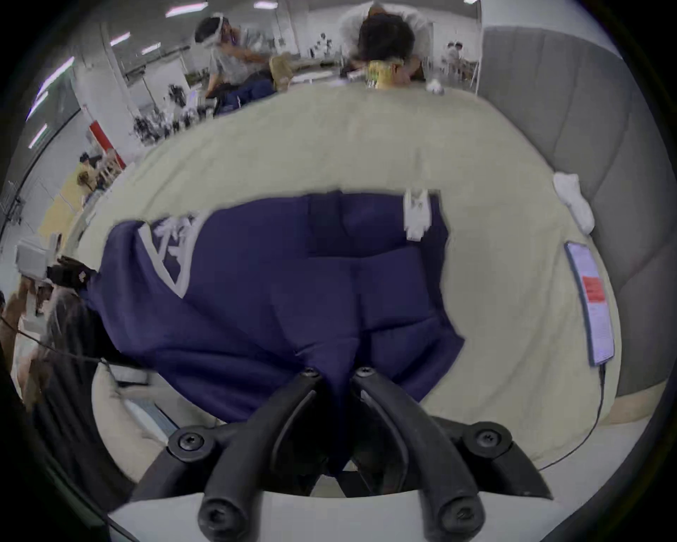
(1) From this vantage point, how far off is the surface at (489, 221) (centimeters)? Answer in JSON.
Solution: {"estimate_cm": 17.7}
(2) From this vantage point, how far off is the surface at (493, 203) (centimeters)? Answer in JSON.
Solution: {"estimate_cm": 18.5}
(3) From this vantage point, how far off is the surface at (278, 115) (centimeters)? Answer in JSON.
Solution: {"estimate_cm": 37.1}
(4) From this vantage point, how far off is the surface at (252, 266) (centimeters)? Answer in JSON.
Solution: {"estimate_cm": 14.0}
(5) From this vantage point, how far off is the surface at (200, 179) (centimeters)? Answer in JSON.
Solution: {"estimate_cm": 27.6}
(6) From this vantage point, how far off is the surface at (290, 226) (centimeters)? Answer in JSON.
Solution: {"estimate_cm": 14.6}
